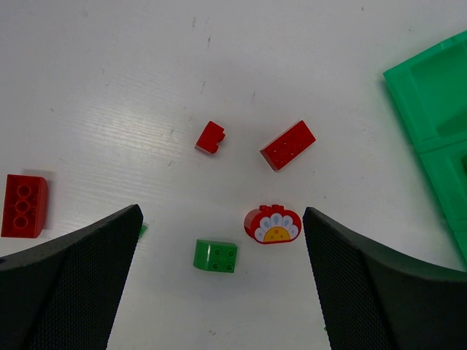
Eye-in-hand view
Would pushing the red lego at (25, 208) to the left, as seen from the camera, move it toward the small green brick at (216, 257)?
No.

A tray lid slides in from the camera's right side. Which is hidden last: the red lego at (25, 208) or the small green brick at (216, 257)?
The red lego.

